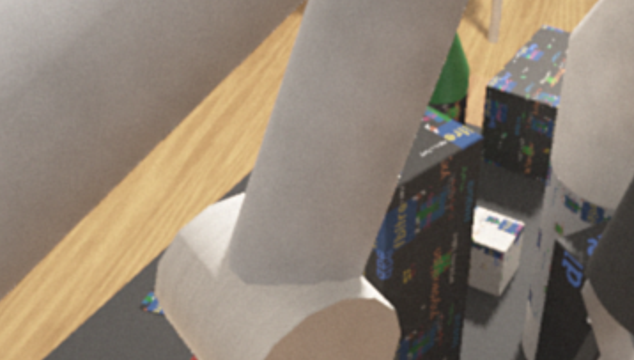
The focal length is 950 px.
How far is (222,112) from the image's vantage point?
2158 millimetres

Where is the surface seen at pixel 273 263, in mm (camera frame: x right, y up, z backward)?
(-15, -30, -355)

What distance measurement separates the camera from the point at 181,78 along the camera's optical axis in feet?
0.768

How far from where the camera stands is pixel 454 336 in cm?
57.9

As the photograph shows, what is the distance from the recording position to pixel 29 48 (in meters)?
0.219

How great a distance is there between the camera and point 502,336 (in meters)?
0.646

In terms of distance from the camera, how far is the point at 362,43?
0.317 meters

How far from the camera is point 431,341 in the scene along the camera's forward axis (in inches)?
22.07

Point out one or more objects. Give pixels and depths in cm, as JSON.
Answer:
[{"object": "box", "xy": [526, 105], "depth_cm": 75.1}]

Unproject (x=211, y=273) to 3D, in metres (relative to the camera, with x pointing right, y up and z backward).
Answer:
(-0.039, -0.036, -0.373)

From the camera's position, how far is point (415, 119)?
0.339m
